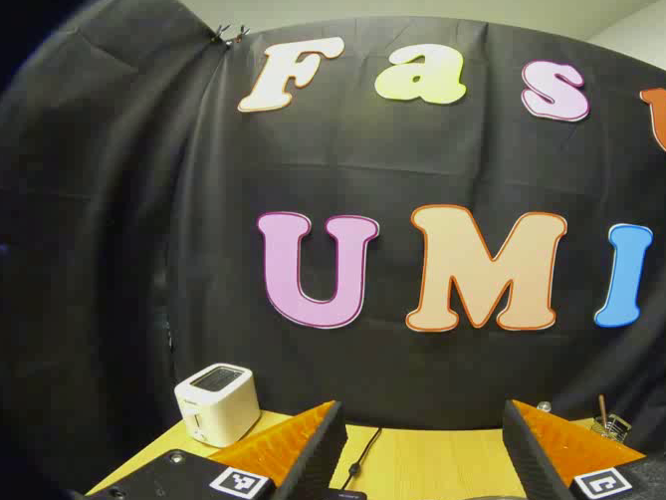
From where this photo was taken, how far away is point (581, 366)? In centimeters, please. 52.9 cm or so.
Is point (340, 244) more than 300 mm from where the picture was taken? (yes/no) yes
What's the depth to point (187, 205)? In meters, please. I'd say 0.817 m.
